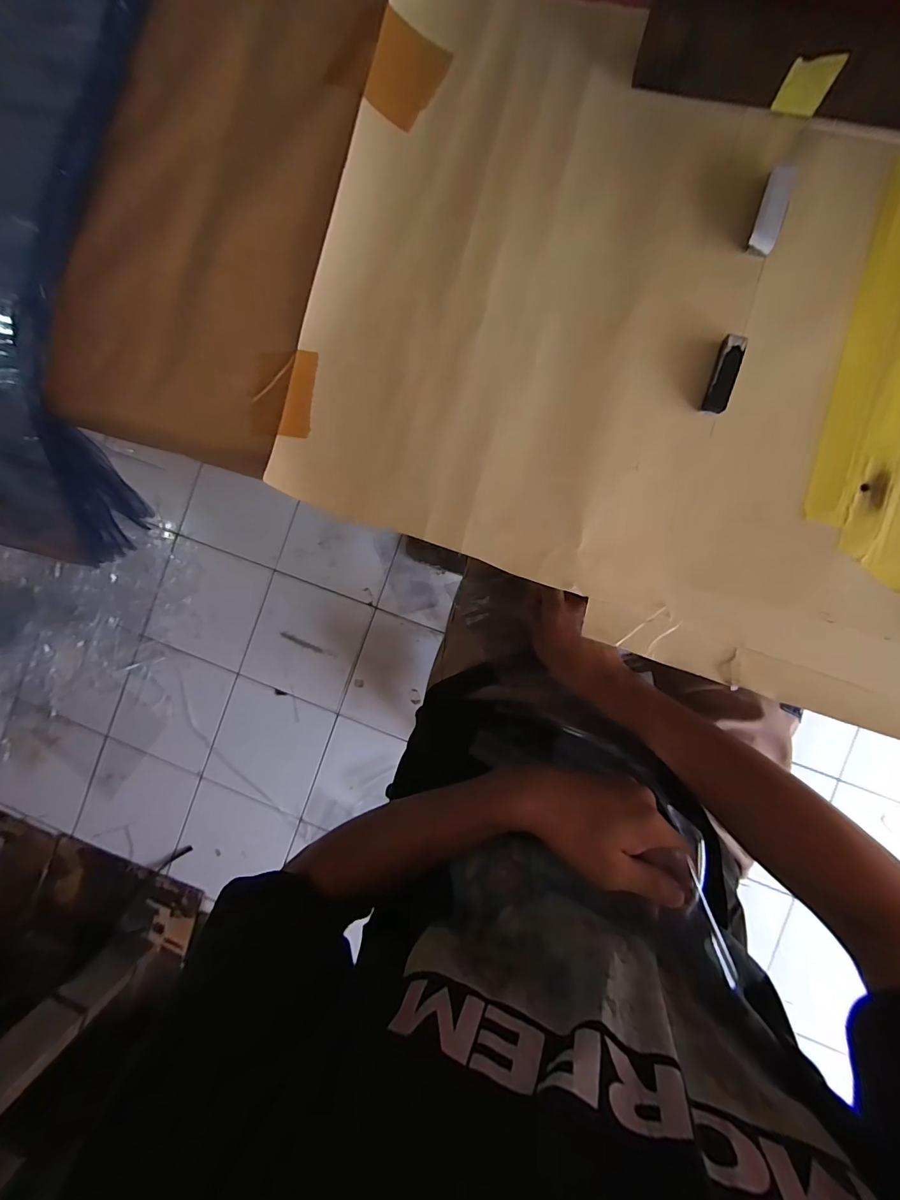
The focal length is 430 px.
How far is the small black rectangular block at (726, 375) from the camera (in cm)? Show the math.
Endpoints: (736, 335), (711, 414)
Physical size ≈ 4.1 cm
Size in pixels = √((736 - 711)² + (414 - 335)²) = 83 px
Distance = focal length · physical size / size in pixels = 430 · 4.1 / 83 = 21.2 cm
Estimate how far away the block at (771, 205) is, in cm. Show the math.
Endpoints: (787, 164), (758, 256)
Physical size ≈ 4.7 cm
Size in pixels = √((787 - 758)² + (256 - 164)²) = 96 px
Distance = focal length · physical size / size in pixels = 430 · 4.7 / 96 = 21.1 cm
